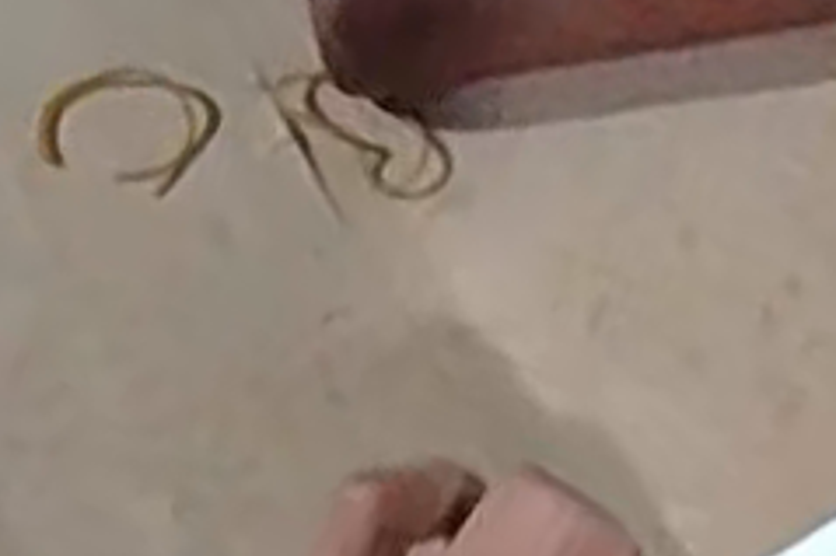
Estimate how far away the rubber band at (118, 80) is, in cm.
49.8
